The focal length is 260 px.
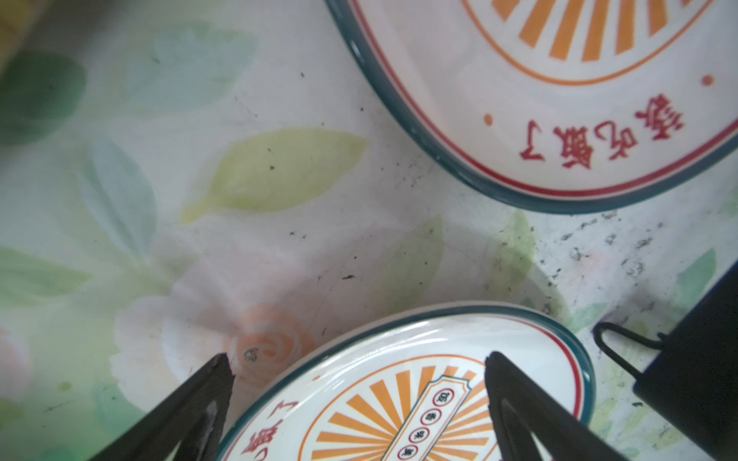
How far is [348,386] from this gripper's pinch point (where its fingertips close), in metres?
0.04

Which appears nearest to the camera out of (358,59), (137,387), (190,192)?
(358,59)

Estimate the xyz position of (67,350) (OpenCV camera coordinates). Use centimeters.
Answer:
(-10.8, 4.4, 9.5)

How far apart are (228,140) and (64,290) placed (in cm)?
7.5

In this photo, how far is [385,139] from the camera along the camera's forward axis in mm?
92

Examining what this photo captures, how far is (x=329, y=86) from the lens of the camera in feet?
0.27

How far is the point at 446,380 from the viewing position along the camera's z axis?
13.5 centimetres

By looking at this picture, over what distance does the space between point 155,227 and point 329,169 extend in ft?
0.20

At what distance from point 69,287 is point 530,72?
0.17m

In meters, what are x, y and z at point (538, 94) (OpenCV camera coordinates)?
(0.063, -0.042, 0.091)

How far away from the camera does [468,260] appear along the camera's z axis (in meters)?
0.12

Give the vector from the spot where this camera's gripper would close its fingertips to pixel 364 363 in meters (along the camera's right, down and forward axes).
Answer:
(0.003, 0.010, 0.025)

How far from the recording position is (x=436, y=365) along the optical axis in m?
0.13

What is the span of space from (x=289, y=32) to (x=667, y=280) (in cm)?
23.2

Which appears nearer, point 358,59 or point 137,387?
point 358,59

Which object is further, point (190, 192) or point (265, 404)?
point (265, 404)

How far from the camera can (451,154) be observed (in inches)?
2.91

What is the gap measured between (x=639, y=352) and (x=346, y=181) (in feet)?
0.75

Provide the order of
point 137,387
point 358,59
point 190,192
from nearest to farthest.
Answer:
point 358,59
point 190,192
point 137,387

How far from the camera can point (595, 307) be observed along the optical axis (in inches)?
5.83

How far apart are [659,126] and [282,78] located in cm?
13.6

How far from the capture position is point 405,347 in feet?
0.39

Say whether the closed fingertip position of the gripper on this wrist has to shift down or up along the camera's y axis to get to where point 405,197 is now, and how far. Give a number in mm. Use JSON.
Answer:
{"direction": "up", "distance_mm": 60}

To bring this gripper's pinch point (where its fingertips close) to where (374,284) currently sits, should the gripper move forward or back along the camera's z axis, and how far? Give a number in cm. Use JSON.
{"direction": "forward", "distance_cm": 1.8}

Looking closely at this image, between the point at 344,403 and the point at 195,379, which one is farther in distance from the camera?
the point at 344,403

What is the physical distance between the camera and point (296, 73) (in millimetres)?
79

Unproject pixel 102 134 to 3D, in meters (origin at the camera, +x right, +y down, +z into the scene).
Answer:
(-0.075, -0.024, 0.075)
